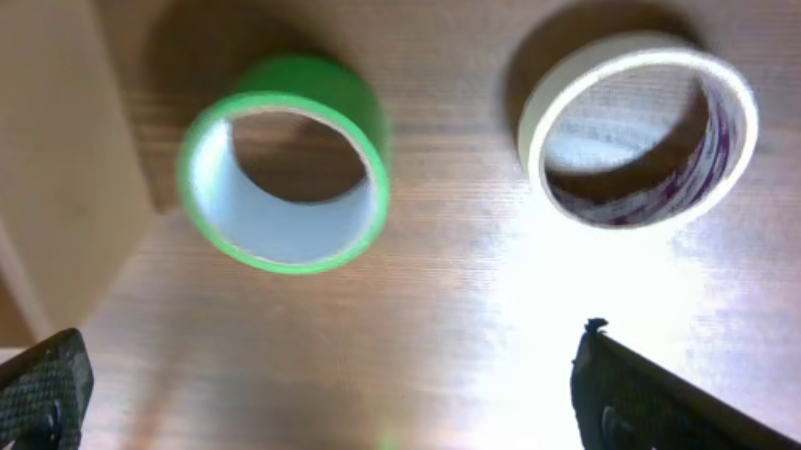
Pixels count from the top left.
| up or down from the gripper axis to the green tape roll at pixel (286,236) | down |
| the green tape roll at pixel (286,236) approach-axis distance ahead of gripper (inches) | 5.6 |
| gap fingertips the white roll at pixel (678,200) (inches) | 8.3 |
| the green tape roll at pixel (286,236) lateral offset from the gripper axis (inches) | left: 0.9 |
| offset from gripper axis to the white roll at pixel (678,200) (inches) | right: 6.3 and down: 1.5 |
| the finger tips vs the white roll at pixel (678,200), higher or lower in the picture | lower |
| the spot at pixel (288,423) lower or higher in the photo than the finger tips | lower |
